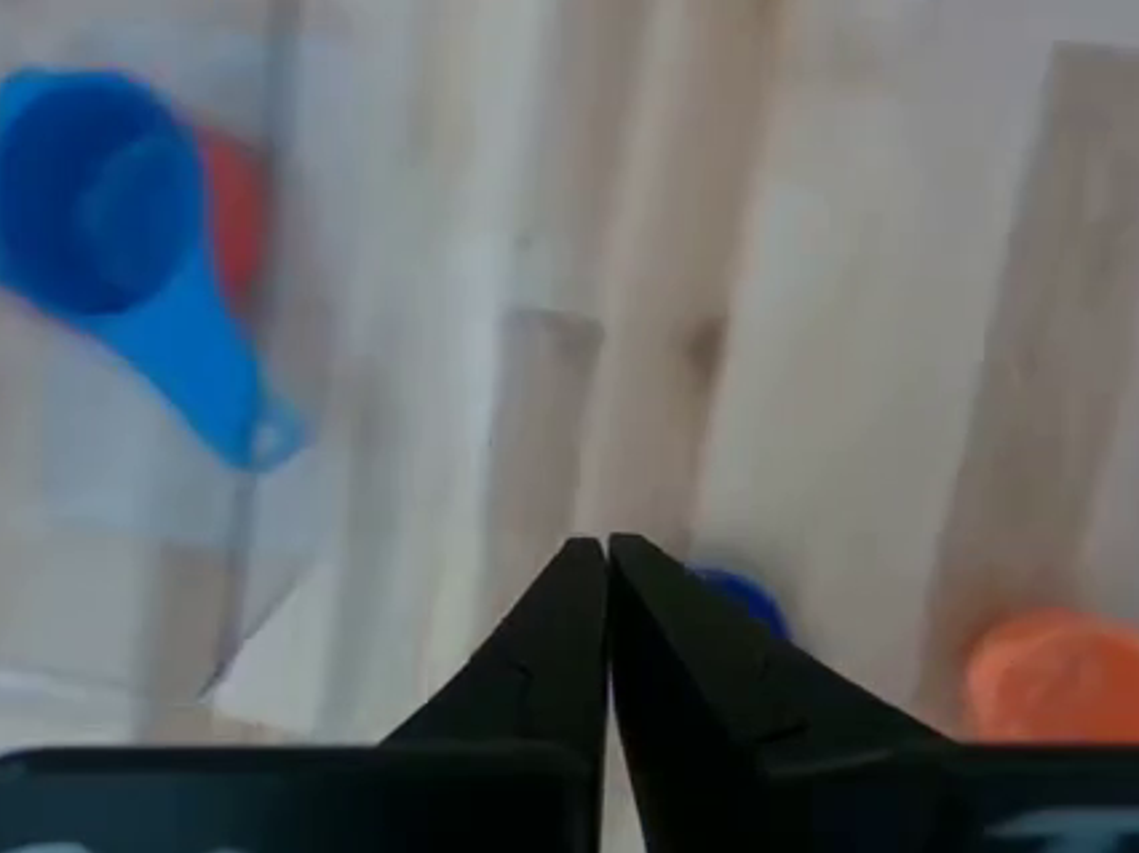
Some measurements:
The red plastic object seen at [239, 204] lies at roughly 335 mm from the camera.
